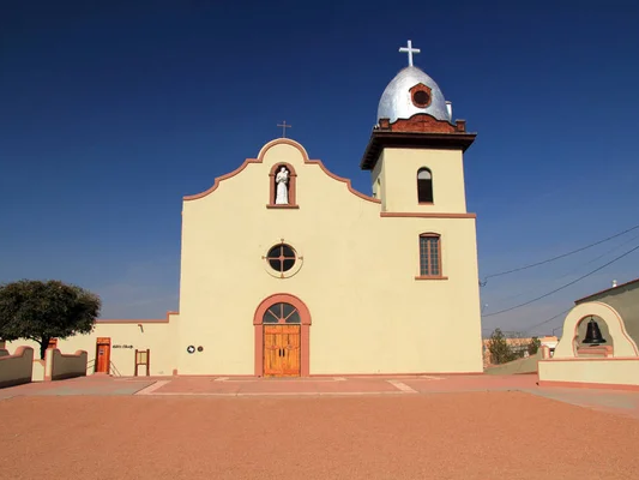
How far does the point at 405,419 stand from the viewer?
1190cm

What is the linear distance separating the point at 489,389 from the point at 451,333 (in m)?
7.01

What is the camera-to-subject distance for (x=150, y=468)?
842cm

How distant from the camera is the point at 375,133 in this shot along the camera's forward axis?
80.2ft

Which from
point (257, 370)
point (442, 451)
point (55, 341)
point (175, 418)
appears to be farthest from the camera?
point (55, 341)

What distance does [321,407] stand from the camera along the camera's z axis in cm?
1330

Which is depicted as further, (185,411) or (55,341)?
(55,341)

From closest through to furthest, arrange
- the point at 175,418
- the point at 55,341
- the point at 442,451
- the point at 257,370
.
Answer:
the point at 442,451, the point at 175,418, the point at 257,370, the point at 55,341

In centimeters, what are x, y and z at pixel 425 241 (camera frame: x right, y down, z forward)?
(436, 7, 2385)

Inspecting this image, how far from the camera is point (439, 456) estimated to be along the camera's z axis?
8.99m

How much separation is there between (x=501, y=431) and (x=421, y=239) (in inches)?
537

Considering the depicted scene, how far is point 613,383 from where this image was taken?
1596 centimetres

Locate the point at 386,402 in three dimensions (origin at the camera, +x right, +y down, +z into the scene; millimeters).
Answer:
(1629, 3941, 14001)

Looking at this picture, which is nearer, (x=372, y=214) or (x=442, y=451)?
(x=442, y=451)

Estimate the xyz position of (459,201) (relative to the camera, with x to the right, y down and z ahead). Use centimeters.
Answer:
(598, -166, 2459)

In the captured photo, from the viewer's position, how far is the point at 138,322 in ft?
115

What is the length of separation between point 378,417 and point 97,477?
600 cm

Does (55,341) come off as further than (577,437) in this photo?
Yes

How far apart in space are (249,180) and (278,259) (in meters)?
3.47

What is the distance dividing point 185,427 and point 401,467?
470 cm

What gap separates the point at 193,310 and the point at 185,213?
3903 millimetres

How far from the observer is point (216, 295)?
2244cm

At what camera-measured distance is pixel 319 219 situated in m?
23.4
